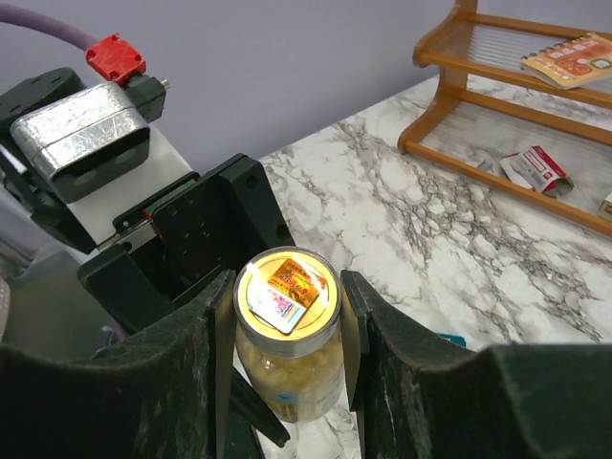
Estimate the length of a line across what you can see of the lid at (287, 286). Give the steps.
Physical size ~ 4.1 cm
Edges: (287, 247), (287, 357)
Size in the image = 357 - 247 = 110 px
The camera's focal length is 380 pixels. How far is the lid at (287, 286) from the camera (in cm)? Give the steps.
Distance = focal length * physical size / size in the image = 380 * 4.1 / 110 = 14.2 cm
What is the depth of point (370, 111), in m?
0.744
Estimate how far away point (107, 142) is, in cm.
13.7
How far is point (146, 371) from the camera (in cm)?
5.9
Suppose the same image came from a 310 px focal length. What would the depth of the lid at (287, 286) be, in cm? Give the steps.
Distance = focal length * physical size / size in the image = 310 * 4.1 / 110 = 11.6 cm
